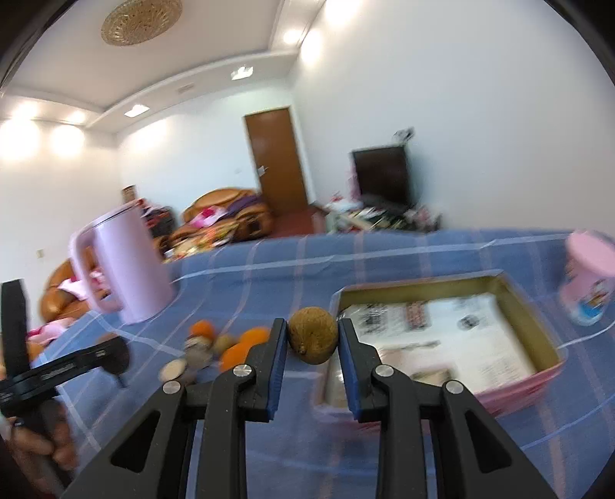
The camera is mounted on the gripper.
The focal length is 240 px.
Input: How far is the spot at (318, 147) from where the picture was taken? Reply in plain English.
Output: The depth is 10.7 ft.
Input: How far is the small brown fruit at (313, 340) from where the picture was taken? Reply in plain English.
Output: The depth is 0.3 ft.
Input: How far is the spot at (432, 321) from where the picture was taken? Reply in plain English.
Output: The depth is 0.8 ft.
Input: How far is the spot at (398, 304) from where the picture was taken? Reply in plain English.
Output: The depth is 0.9 ft.
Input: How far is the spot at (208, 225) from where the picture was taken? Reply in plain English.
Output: The depth is 10.6 ft.
